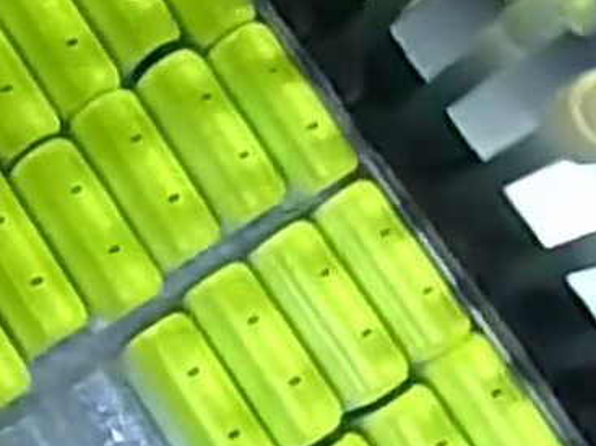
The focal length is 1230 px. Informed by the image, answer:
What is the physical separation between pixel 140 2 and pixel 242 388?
0.17m

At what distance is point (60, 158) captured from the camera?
490mm

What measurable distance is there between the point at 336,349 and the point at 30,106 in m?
0.16

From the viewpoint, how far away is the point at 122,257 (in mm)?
488

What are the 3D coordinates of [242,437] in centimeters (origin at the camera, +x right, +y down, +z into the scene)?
(-2.2, 8.3, 48.3)

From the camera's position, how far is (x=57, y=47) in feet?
1.62

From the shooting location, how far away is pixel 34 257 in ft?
1.57

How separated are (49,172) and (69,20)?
0.210 feet

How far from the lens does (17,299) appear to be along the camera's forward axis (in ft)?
1.57

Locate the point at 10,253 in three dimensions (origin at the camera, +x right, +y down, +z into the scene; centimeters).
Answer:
(-11.3, 1.3, 47.7)

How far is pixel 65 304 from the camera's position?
0.48m

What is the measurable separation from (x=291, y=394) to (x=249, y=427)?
2.1 centimetres

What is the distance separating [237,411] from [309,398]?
0.03 metres

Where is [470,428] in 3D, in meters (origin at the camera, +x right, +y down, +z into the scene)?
(0.067, 0.081, 0.504)

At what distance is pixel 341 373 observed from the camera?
1.637 feet

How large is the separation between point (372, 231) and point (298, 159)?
0.139 ft

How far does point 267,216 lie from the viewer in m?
0.52

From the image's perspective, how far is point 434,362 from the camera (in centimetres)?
50.8
